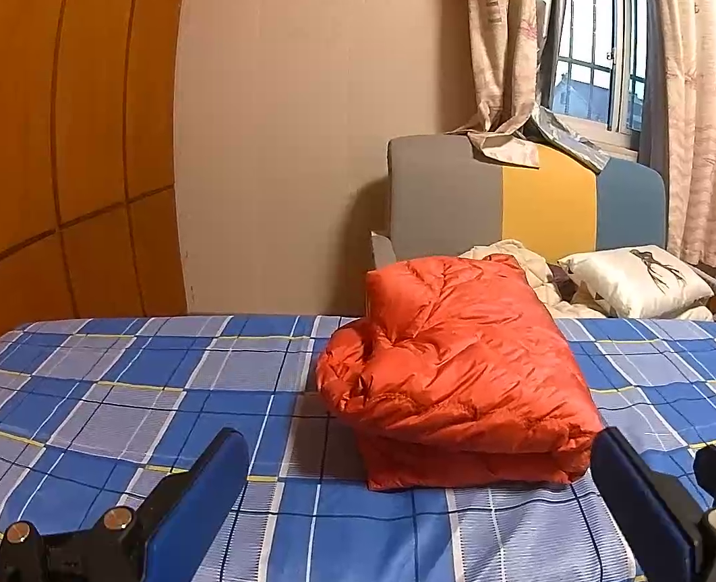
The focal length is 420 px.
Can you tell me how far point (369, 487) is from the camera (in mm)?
390

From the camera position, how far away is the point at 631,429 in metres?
0.445

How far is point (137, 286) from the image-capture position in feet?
4.696

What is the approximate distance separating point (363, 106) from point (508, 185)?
2.181ft

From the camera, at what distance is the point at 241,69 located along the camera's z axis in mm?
1527

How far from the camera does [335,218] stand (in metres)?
1.724

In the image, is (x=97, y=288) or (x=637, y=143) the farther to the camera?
(x=637, y=143)

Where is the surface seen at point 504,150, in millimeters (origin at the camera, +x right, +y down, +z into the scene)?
(501, -502, 1338)

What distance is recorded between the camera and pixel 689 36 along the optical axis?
3.534 ft

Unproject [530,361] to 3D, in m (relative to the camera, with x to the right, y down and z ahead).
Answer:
(0.169, 0.068, 0.379)

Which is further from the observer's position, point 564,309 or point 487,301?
point 564,309

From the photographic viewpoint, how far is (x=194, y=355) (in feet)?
2.133

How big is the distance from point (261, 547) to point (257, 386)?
275 millimetres

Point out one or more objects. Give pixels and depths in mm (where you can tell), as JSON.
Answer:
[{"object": "wooden wardrobe", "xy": [13, 135]}, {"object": "blue plaid bed", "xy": [148, 405], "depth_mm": 526}, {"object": "orange puffy jacket", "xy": [458, 378], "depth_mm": 351}]

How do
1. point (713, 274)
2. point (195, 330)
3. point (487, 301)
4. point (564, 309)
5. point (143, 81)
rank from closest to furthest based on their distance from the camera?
point (487, 301)
point (195, 330)
point (564, 309)
point (143, 81)
point (713, 274)

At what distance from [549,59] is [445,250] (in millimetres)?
950

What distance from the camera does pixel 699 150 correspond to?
127.9cm

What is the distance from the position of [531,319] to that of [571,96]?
1758mm
